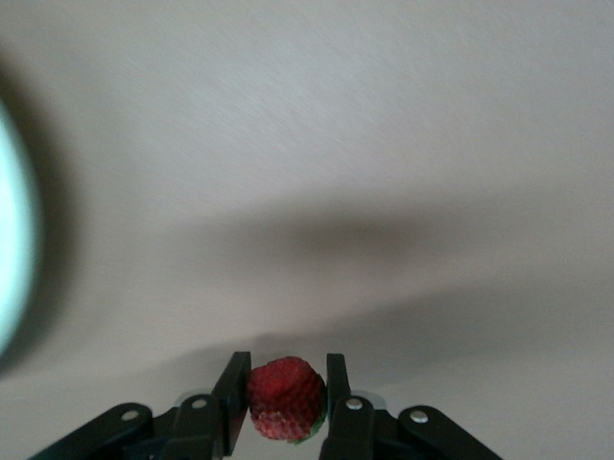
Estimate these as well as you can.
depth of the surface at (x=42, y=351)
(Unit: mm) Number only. 182
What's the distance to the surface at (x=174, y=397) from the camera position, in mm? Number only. 186
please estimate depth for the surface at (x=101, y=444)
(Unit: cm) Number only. 9.6
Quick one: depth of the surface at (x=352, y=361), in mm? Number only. 178
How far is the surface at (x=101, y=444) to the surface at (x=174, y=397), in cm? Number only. 9.5
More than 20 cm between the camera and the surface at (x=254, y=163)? No
